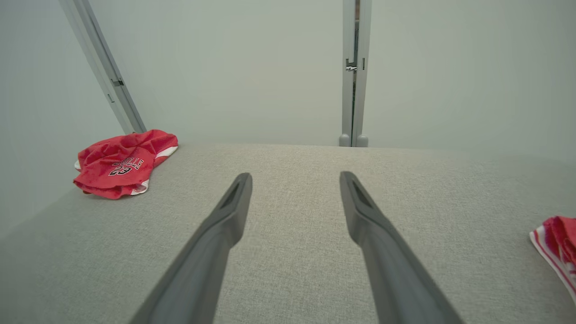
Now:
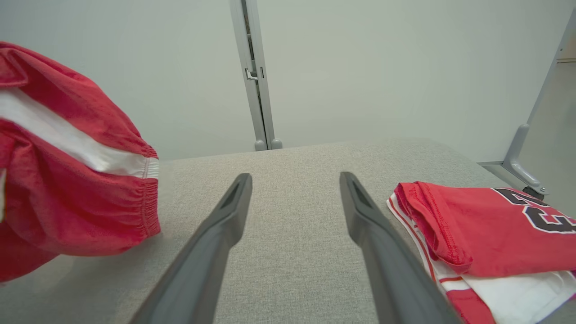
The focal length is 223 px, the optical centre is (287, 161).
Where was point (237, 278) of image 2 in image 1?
[356, 280]
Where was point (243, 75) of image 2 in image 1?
[342, 65]
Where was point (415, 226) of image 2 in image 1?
[569, 270]
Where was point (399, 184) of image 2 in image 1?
[557, 219]
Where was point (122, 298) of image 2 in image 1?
[243, 270]
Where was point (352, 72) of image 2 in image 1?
[470, 70]
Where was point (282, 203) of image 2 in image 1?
[396, 210]
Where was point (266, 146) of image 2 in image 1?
[350, 141]
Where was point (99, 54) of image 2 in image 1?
[211, 37]
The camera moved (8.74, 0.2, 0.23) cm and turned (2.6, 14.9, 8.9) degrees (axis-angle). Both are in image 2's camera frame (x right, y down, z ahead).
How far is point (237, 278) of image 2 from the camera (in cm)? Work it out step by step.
In image 1: (356, 280)
Lens distortion: small
Without the rotation = (356, 280) rotated by (-2.6, -14.9, -8.9) degrees = (315, 279)
Shift in x = 315 − 237 = 78 px
Pixels from centre = 315 − 287 = 28 px
Depth = (focal length × move right − pixels from centre × move ahead) / shift = (223 × 8.74 − 28 × 0.23) / 78 = (1949.02 − 6.44) / 78 = 1942.58 / 78 = 24.9 cm
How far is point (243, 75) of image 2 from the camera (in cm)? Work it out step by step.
In image 1: (342, 65)
Lens distortion: small
Without the rotation = (342, 65) rotated by (-2.6, -14.9, -8.9) degrees = (269, 76)
Shift in x = 269 − 243 = 26 px
Pixels from centre = 269 − 287 = -18 px
Depth = (focal length × move right − pixels from centre × move ahead) / shift = (223 × 8.74 − (-18) × 0.23) / 26 = (1949.02 − (-4.14)) / 26 = 1953.16 / 26 = 75.1 cm
